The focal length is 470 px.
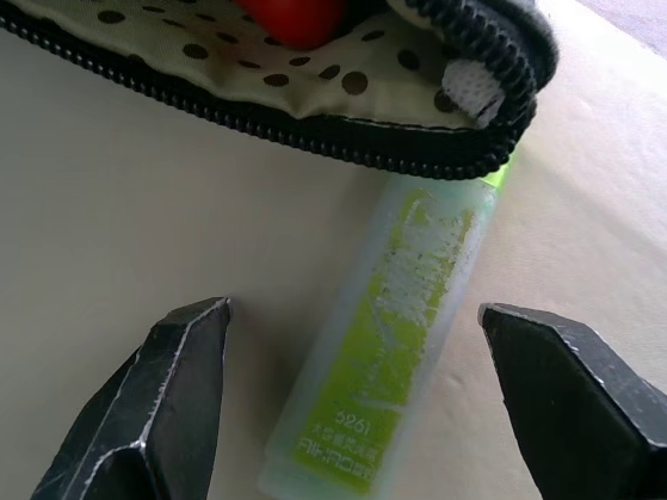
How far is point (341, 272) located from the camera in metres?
0.11

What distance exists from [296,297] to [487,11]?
6.8 centimetres

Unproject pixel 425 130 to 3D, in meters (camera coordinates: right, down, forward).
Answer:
(0.017, -0.023, 0.090)

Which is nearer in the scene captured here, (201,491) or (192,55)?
(201,491)

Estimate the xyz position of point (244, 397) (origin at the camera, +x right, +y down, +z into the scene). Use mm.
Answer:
(-19, 32, 100)

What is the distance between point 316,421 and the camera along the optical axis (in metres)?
0.10

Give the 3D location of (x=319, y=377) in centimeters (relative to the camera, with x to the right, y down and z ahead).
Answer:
(-0.3, 2.8, 10.3)

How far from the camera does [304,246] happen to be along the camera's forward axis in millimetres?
113

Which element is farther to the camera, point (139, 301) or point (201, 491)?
point (139, 301)

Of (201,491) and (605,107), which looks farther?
(605,107)

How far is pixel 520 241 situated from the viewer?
0.13m

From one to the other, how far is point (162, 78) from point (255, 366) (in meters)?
0.07

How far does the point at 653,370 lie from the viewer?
12.2 centimetres

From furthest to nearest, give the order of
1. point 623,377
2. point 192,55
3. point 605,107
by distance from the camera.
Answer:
point 605,107
point 192,55
point 623,377

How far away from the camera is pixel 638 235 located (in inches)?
5.30

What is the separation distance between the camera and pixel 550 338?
76 mm

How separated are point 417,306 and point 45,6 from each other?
0.340 feet

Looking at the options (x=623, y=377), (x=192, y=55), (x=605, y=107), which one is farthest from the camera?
(x=605, y=107)

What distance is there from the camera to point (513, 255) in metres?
0.12

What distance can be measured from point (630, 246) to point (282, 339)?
0.10 m

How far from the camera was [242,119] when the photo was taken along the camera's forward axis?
0.10 meters

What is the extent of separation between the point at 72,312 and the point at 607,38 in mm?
182

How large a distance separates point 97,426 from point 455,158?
75 millimetres
